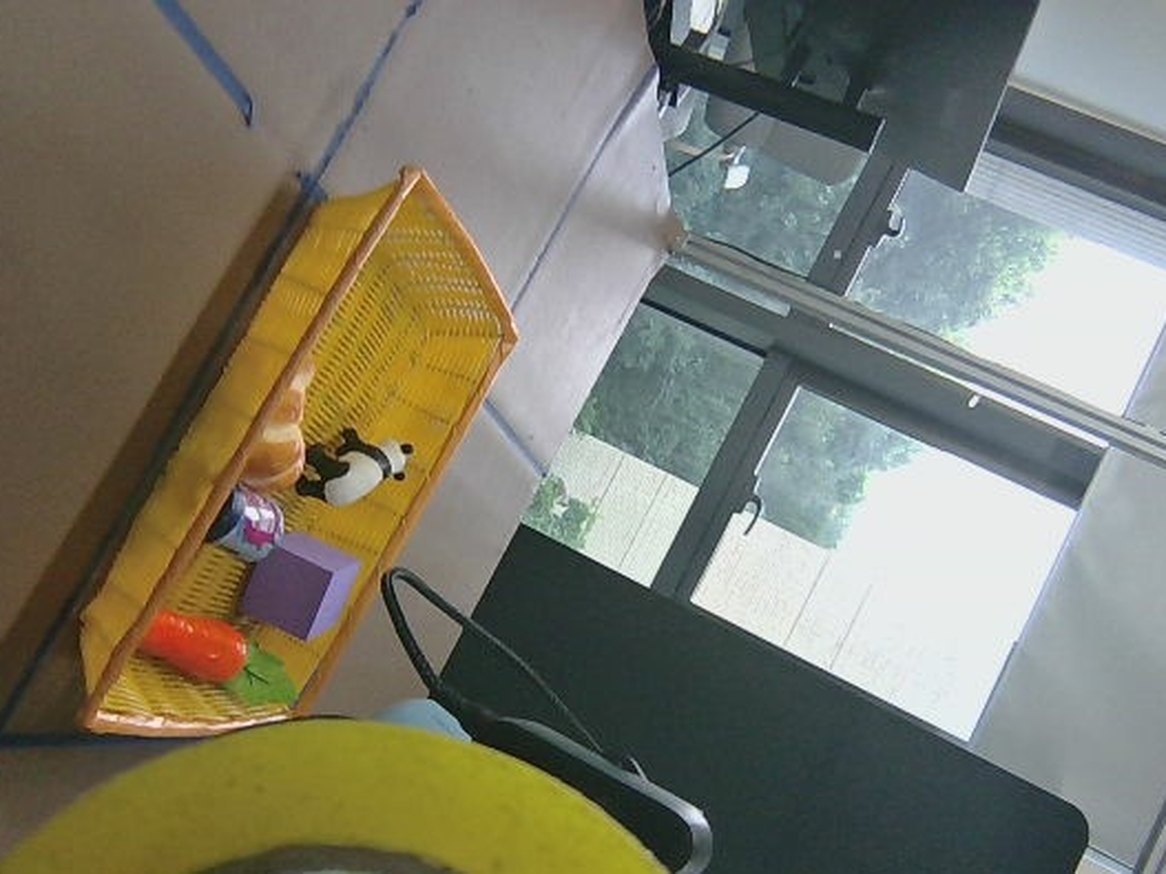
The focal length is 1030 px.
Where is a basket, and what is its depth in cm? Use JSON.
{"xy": [386, 293], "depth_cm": 80.7}
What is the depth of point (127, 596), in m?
0.634
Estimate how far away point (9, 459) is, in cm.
54.7
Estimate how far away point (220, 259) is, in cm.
62.8
